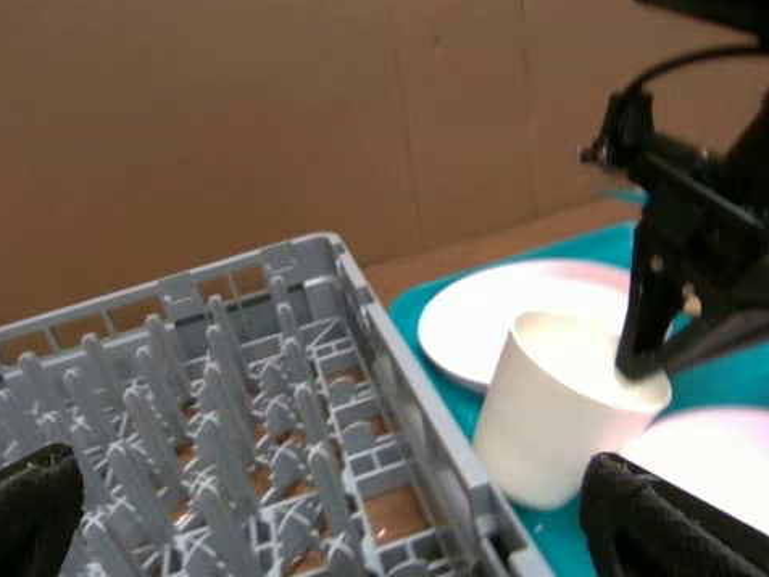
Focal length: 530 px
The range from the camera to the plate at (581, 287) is 0.445 m.
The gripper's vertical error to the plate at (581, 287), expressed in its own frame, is 0.123 m down.
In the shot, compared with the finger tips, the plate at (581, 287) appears higher.
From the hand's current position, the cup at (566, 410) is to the right.
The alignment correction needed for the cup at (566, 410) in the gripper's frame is 0.107 m to the right and 0.082 m down.
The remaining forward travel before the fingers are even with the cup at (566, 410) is 0.119 m.
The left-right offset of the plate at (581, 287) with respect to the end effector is 0.211 m to the right.
